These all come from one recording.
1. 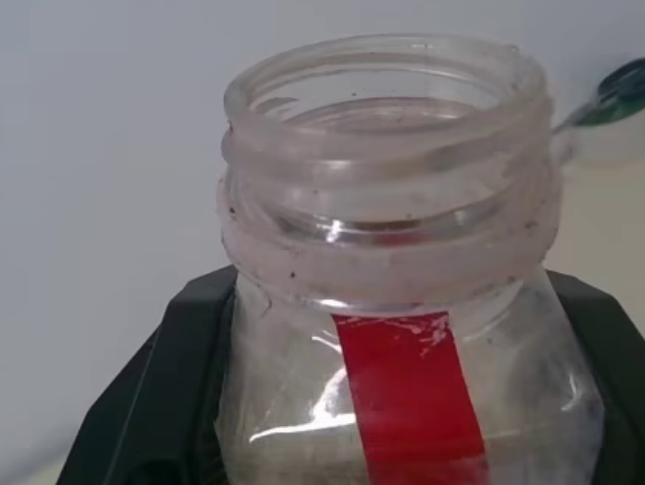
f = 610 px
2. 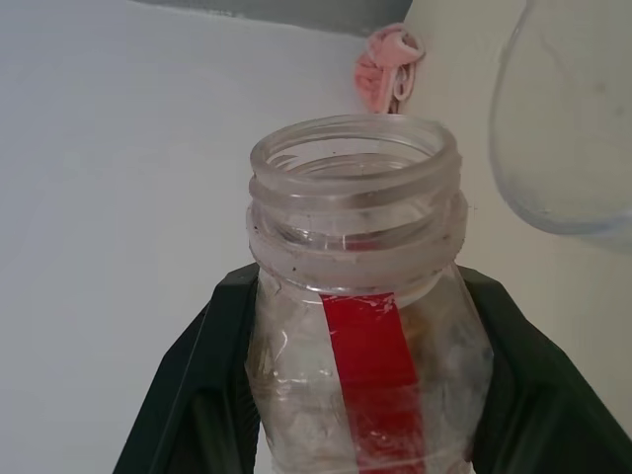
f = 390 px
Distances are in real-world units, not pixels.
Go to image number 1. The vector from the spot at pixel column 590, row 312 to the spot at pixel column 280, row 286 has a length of 38 millimeters.
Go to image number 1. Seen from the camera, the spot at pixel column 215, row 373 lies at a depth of 68 millimeters.
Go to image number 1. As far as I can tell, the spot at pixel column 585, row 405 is 65 millimeters from the camera.
